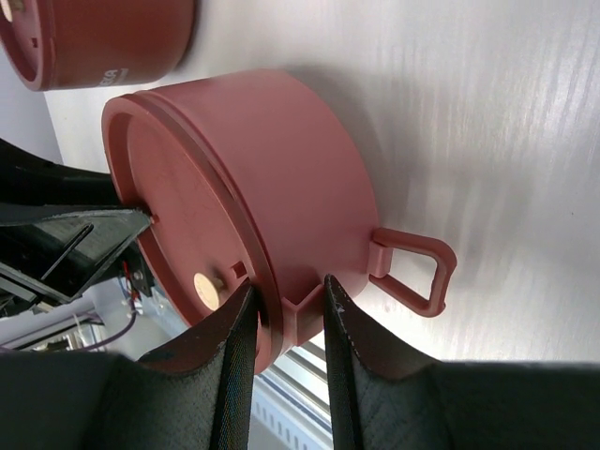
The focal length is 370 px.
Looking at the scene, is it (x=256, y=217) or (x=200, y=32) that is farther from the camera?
(x=200, y=32)

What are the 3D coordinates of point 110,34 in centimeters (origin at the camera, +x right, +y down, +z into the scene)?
(-11.6, -11.9, 22.2)

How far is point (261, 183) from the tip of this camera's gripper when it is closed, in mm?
43

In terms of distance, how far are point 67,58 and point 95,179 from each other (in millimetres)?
74

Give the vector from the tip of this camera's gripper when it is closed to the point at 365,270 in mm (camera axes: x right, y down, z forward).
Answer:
(33, -1, 16)

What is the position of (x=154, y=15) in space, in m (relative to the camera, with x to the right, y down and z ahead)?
(-0.092, -0.135, 0.231)

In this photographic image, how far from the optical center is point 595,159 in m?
0.12

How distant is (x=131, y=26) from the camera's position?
0.743ft

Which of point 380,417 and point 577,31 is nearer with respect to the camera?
point 380,417

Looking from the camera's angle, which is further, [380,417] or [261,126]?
[261,126]

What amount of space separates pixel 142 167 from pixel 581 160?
0.635 feet

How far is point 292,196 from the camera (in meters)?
0.13

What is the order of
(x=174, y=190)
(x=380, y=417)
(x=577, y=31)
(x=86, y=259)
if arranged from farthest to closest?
1. (x=86, y=259)
2. (x=174, y=190)
3. (x=577, y=31)
4. (x=380, y=417)

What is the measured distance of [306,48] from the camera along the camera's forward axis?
193 mm

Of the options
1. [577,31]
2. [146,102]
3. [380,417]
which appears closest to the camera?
[380,417]

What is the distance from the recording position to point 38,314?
0.76m

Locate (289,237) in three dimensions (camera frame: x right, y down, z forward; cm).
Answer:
(-0.4, 0.3, 13.0)

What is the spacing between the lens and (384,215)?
7.44 inches

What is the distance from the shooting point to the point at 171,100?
0.442 feet

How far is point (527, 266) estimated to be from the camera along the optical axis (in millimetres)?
146

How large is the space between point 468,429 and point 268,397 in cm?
34.5

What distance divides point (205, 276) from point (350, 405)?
0.439 ft

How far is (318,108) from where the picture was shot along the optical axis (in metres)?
0.15

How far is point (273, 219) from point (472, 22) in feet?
0.34

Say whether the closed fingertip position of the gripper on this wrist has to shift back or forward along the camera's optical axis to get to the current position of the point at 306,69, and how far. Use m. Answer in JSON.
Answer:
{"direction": "forward", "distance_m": 0.049}

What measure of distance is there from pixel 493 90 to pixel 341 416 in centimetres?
12.5

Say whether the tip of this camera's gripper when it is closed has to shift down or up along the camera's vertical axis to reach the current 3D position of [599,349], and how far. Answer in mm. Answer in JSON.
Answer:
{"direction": "down", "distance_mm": 25}
